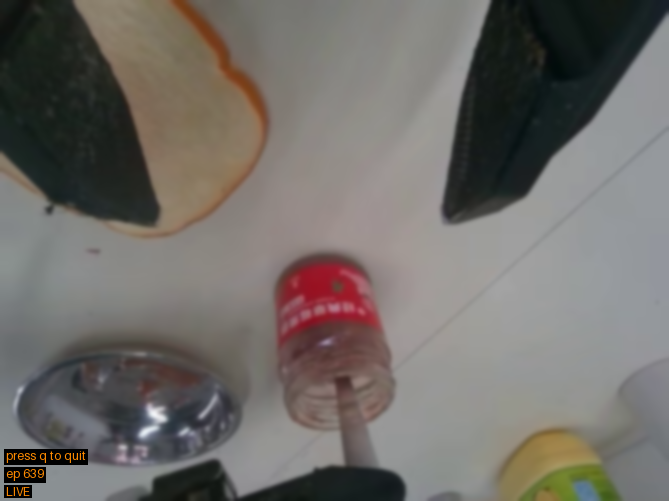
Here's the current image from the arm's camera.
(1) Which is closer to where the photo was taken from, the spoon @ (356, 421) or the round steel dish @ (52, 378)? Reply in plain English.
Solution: Between the spoon @ (356, 421) and the round steel dish @ (52, 378), the one more in the foreground is the spoon.
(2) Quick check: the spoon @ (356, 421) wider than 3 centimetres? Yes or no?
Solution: No
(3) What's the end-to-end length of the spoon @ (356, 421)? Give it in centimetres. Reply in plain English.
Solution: The overall length of the spoon @ (356, 421) works out to 4.2 centimetres.
